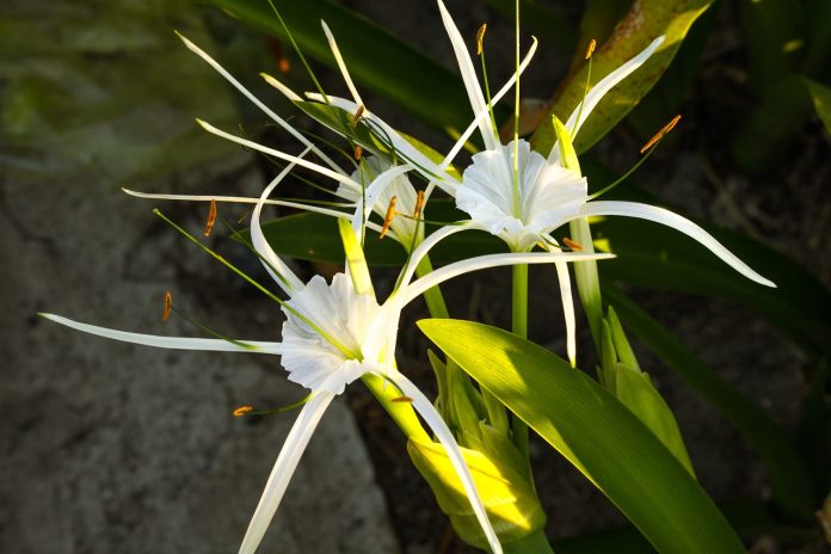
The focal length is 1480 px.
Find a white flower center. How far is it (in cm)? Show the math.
Location: (533, 194)
Opposite edges: (459, 188), (585, 201)
Size in the image = sqrt((585 - 459)^2 + (201 - 188)^2) = 127 px
Real size: about 4.0 cm
Distance = focal length * real size / size in the image = 1480 * 4.0 / 127 = 46.6 cm
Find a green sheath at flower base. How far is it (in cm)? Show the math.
Location: (638, 389)
Opposite edges: (603, 321), (693, 475)
Size in the image = sqrt((693 - 603)^2 + (475 - 321)^2) = 178 px
Real size: about 6.0 cm
Distance = focal length * real size / size in the image = 1480 * 6.0 / 178 = 49.9 cm
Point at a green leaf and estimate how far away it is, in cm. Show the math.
Location: (726, 404)
Opposite edges: (604, 282), (812, 504)
Size in the image = sqrt((812 - 604)^2 + (504 - 282)^2) = 304 px
Real size: about 13.7 cm
Distance = focal length * real size / size in the image = 1480 * 13.7 / 304 = 66.7 cm
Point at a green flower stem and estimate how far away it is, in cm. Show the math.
Location: (521, 332)
Opposite edges: (518, 265), (525, 459)
Size in the image = sqrt((525 - 518)^2 + (459 - 265)^2) = 194 px
Real size: about 6.4 cm
Distance = focal length * real size / size in the image = 1480 * 6.4 / 194 = 48.8 cm
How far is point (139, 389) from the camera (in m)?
0.827
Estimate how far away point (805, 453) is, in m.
0.701
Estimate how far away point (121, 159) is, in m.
0.865
